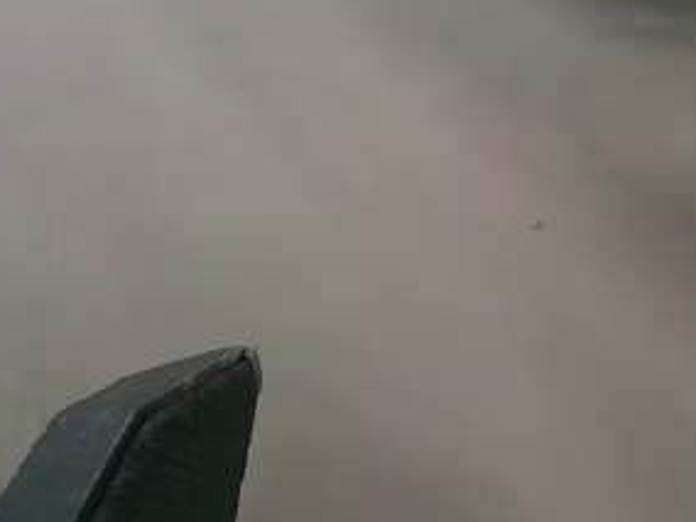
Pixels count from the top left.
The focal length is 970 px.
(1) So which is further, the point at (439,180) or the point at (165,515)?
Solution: point at (439,180)
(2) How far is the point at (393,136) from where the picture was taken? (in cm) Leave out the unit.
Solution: 20.6
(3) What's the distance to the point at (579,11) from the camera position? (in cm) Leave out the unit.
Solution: 22.7
